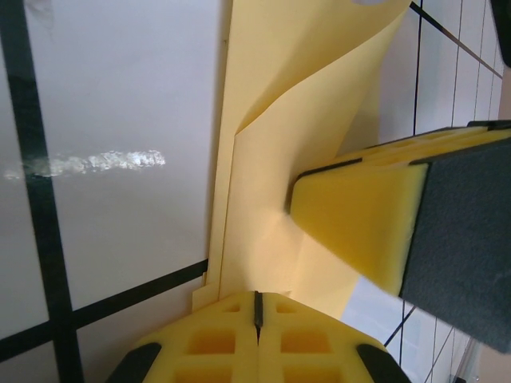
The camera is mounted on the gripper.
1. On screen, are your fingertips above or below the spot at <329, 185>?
below
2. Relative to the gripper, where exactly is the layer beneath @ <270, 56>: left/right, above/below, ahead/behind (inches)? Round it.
0in right; 3in up; 1in forward
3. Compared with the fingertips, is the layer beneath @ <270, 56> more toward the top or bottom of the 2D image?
top
